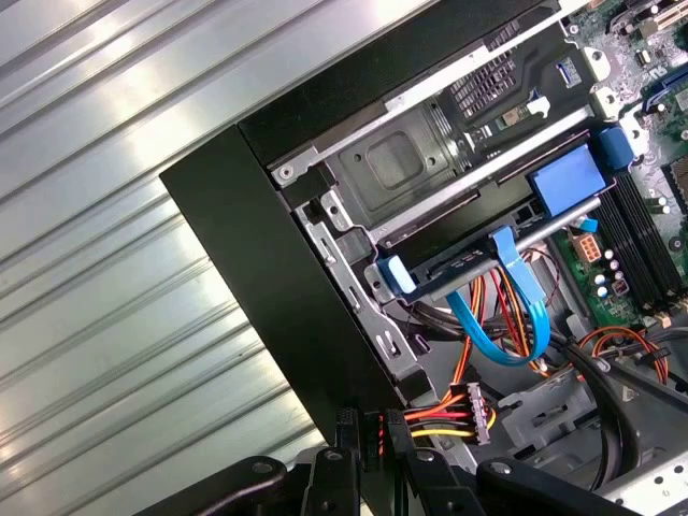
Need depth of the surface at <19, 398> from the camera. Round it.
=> Approx. 35 cm.
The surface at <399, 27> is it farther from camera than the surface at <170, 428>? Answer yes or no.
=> No.
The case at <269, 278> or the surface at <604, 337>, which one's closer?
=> The case at <269, 278>.
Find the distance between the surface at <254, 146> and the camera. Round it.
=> Approx. 16 cm.
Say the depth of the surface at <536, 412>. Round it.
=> Approx. 29 cm.
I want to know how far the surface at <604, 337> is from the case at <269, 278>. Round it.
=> Approx. 28 cm.
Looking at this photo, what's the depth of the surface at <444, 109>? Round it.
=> Approx. 32 cm.
